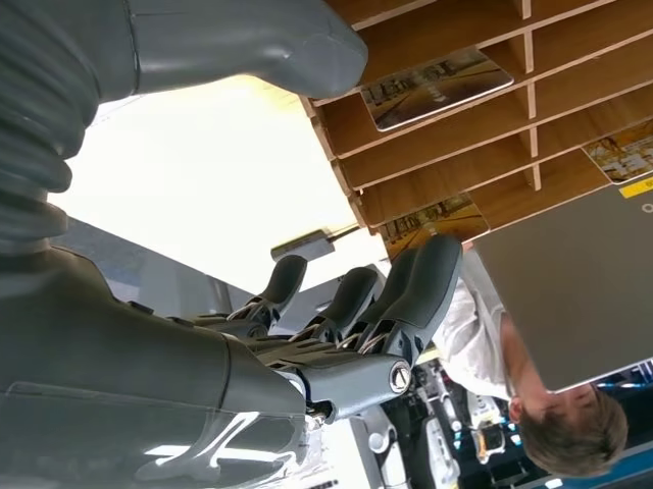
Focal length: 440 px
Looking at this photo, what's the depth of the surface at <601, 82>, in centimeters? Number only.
20.9

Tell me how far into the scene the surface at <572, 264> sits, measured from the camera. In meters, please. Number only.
0.354

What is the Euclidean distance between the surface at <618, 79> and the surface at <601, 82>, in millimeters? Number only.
8

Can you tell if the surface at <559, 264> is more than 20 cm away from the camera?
Yes.

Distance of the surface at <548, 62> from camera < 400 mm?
Yes.

